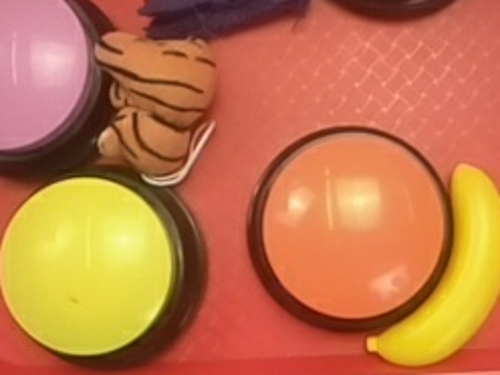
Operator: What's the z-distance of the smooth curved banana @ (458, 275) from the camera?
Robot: approximately 10.6 inches
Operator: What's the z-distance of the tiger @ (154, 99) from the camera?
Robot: approximately 10.1 inches
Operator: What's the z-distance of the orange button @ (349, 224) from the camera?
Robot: approximately 10.1 inches
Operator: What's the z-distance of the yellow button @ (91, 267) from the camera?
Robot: approximately 9.9 inches
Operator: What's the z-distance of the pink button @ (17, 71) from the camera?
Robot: approximately 10.1 inches
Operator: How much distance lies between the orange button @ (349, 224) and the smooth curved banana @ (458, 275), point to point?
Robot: approximately 2.0 inches
